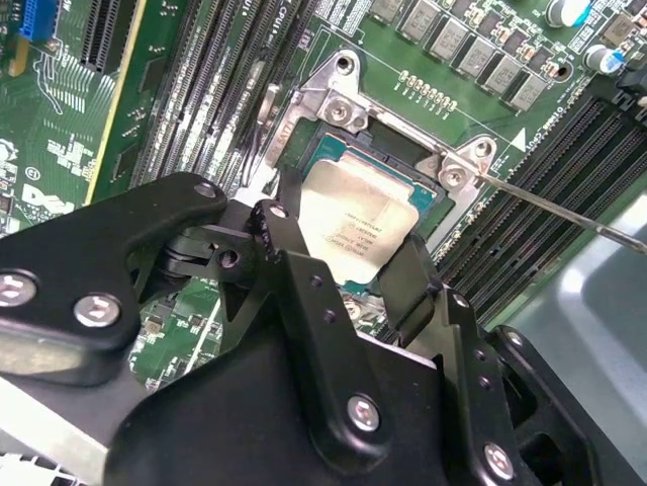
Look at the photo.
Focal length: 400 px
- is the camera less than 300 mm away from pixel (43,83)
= yep
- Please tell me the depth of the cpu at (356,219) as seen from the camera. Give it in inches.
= 6
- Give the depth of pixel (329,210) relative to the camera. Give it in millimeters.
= 145
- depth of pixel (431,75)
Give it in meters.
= 0.13
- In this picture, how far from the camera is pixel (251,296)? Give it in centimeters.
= 10
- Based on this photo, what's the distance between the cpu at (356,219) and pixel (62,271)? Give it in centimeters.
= 10
